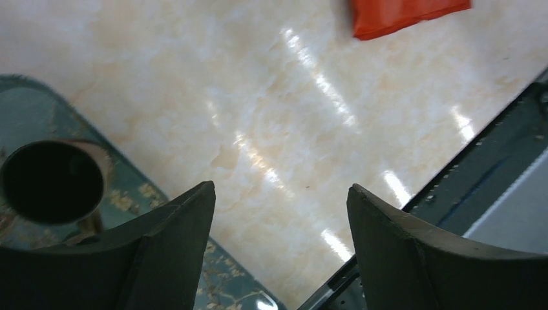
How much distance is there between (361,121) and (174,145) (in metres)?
0.24

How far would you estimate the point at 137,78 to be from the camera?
29.1 cm

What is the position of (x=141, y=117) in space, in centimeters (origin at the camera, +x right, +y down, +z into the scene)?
(-14.8, -4.1, 30.0)

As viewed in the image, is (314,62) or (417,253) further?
(314,62)

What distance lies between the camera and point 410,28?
0.37 metres

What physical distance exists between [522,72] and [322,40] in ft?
1.16

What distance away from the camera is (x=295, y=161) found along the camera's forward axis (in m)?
0.36

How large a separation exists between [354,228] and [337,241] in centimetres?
29.0

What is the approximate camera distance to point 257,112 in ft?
1.10

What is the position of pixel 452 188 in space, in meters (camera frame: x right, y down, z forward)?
(0.280, 0.055, 0.447)

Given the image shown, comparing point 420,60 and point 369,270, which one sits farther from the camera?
point 420,60

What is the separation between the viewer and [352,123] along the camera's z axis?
1.229 feet

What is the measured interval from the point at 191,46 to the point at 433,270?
30.4 cm

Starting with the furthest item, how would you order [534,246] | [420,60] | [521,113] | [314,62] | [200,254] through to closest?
[534,246] → [521,113] → [420,60] → [314,62] → [200,254]

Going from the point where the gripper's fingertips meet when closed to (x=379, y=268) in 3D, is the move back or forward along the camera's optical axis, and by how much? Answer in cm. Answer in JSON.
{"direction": "back", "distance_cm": 4.7}

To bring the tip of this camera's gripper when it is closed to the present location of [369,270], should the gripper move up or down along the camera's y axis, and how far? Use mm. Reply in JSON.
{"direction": "down", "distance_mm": 27}

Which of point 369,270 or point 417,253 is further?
point 369,270

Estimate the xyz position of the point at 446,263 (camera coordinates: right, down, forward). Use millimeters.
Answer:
(38, 24, 62)

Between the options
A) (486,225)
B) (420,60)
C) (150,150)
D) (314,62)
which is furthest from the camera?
(486,225)

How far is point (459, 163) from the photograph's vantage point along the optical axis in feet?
1.45

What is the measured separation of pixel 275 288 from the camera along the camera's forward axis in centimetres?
39.3

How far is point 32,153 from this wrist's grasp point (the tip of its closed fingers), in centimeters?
19.8

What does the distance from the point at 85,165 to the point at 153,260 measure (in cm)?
26.3

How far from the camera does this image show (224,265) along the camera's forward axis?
35.8cm

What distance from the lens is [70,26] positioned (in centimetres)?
26.6

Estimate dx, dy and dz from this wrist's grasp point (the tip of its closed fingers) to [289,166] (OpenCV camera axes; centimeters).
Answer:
(1.5, -0.4, 21.2)

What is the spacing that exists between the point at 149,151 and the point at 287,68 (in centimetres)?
18.5
